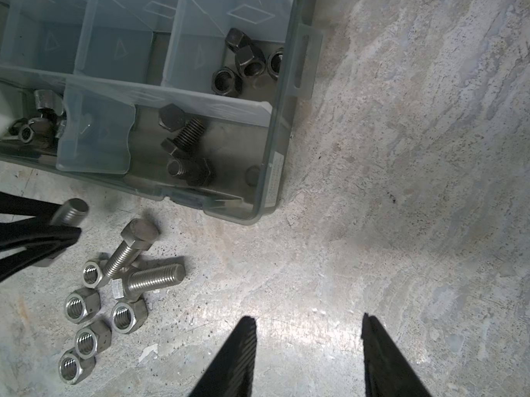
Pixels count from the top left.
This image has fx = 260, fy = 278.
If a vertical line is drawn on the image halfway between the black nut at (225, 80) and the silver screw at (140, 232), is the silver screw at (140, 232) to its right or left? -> Left.
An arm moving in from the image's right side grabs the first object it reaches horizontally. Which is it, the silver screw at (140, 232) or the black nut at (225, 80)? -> The black nut.
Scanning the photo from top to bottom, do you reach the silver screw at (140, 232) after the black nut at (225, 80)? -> Yes.
